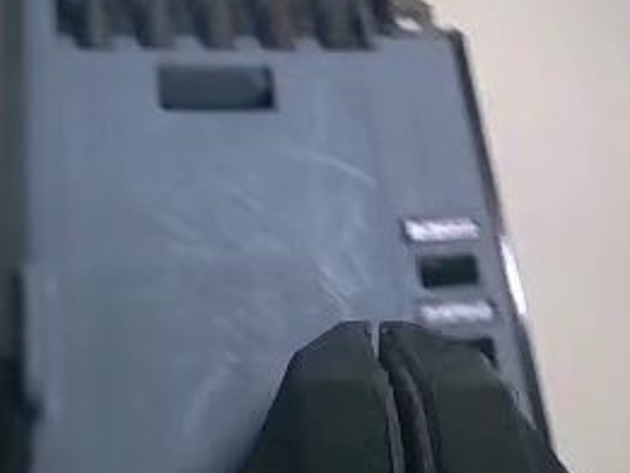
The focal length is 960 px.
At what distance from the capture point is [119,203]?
108 millimetres

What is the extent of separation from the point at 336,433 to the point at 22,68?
6.5 cm

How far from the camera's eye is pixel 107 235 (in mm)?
106

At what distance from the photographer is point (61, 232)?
0.344ft

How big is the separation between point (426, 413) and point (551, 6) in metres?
0.102

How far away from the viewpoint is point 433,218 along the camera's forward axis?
11.6 cm

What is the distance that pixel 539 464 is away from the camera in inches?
2.77

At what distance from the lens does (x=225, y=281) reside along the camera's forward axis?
10.7cm

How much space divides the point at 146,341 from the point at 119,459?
0.043 ft

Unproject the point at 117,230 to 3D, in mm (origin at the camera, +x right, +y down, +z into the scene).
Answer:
(-22, -1, 107)

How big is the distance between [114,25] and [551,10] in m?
0.074

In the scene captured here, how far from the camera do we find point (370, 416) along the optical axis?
0.074 metres

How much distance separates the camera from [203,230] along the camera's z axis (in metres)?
0.109

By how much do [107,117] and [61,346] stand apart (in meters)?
0.030

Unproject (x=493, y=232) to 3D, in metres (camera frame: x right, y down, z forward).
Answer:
(0.022, 0.000, 0.116)

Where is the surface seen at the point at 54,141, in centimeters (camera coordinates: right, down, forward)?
(-3.0, -1.1, 11.0)

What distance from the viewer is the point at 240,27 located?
0.124 meters
